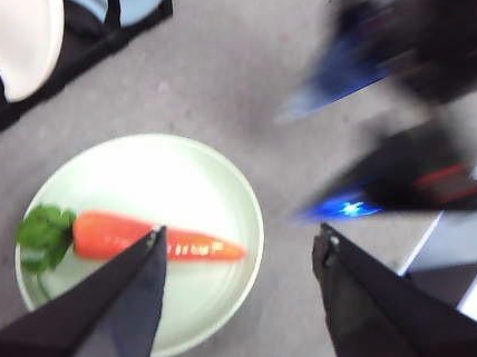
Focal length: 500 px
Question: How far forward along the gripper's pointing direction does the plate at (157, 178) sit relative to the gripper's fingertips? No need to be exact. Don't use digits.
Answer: thirty-two centimetres

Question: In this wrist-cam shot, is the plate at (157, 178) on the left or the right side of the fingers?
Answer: left

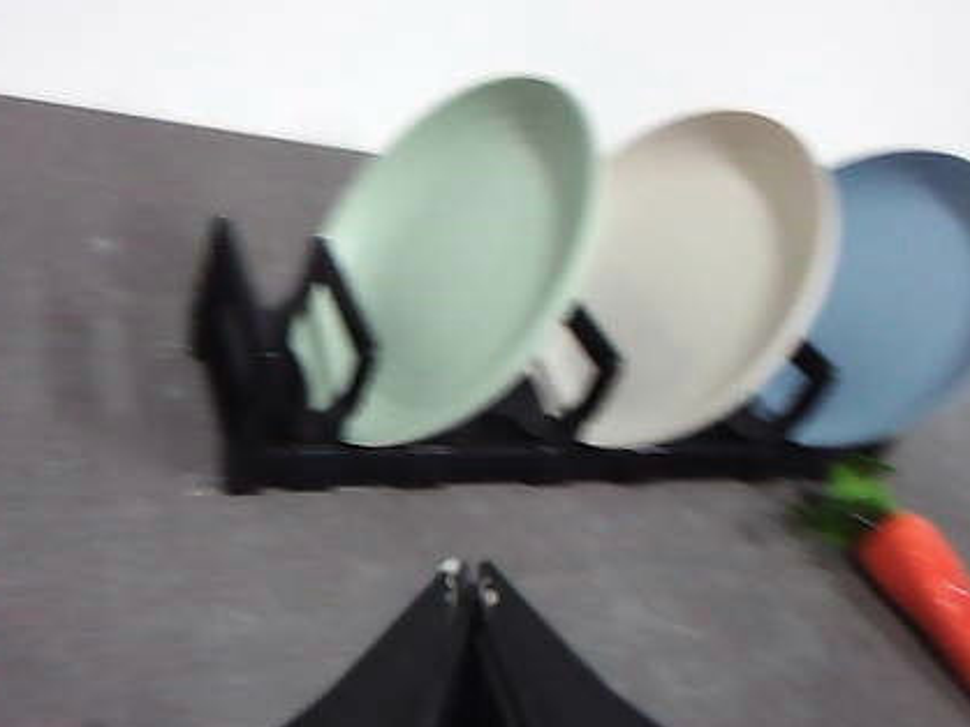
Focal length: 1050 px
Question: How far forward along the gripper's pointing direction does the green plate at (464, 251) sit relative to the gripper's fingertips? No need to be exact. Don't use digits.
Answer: forty-one centimetres

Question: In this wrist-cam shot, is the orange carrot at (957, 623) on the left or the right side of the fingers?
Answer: right

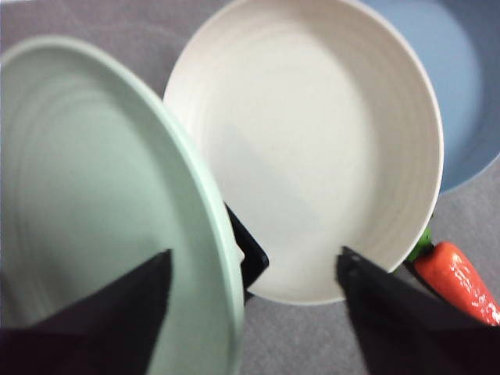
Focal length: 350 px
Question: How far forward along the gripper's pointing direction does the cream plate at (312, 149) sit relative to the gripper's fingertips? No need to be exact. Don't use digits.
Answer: twelve centimetres

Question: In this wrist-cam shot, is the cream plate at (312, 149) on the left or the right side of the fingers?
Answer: right

